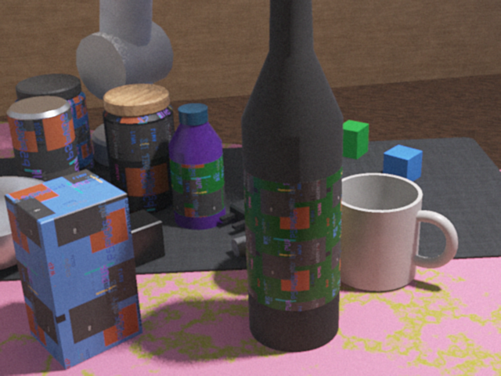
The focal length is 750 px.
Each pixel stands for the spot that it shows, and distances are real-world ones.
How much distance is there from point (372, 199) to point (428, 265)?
0.087 meters

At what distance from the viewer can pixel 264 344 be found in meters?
0.614

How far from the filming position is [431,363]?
0.588 meters

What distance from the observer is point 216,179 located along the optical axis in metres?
0.777

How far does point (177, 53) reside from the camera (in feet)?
12.110

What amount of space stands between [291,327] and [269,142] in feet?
0.516

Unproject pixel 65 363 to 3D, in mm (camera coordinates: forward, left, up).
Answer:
(592, 145, -138)

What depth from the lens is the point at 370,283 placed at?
0.674m

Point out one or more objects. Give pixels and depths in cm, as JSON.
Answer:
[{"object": "bottle", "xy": [196, 170], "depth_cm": 76.2}, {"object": "block", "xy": [355, 139], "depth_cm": 93.4}]

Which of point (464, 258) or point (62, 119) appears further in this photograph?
point (62, 119)

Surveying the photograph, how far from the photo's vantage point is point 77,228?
0.559m

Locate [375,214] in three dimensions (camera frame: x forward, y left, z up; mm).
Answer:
(644, -107, -22)

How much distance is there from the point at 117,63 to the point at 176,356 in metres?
0.402

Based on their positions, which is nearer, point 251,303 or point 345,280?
point 251,303

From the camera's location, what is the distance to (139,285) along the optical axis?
2.305 ft

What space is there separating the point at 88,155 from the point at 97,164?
40 millimetres

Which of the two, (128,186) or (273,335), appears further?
(128,186)

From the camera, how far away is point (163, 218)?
0.817 meters
